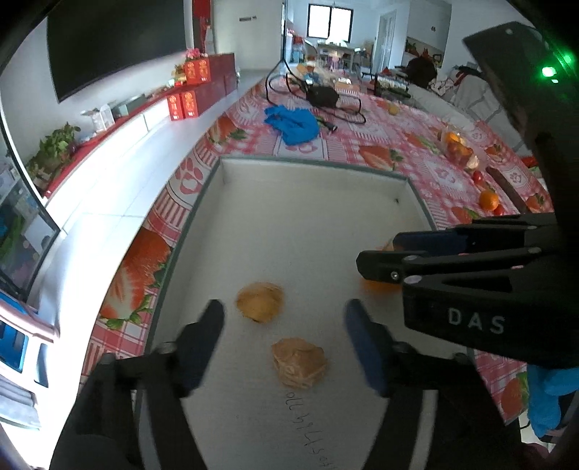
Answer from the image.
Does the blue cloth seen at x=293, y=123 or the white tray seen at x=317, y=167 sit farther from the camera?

The blue cloth is the farther one.

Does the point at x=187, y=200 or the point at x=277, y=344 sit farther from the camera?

The point at x=187, y=200 is the farther one.

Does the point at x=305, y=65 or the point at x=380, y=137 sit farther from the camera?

The point at x=305, y=65 is the farther one.

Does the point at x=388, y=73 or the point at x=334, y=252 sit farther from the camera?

The point at x=388, y=73 is the farther one.

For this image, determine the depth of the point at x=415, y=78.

I'd estimate 171.8 cm.

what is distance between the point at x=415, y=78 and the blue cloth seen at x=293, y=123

Estimated: 273.4 cm.

